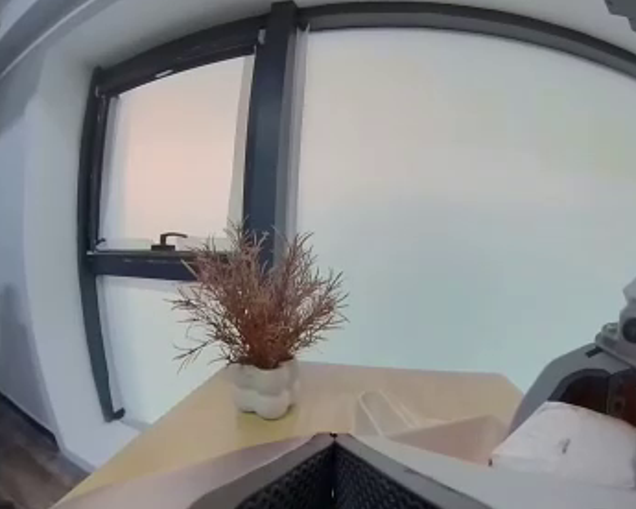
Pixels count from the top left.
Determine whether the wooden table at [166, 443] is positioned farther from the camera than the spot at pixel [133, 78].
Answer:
no
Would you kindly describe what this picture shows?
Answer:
A reddish-brown, wispy plant in a rounded white pot stands on a light wooden table in front of large frosted-looking windows with dark frames.
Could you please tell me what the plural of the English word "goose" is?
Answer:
The plural of "goose" is "geese".
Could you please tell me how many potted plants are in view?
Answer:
There is one potted plant in view.
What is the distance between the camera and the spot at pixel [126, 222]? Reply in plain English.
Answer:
109.3 cm from the camera.
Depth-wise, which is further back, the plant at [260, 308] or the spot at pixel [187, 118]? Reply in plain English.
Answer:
The spot at pixel [187, 118].
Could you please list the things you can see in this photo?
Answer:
I can see a dried-looking plant in a pot, a light wooden table, a dark-framed window, and parts of some robotic equipment.
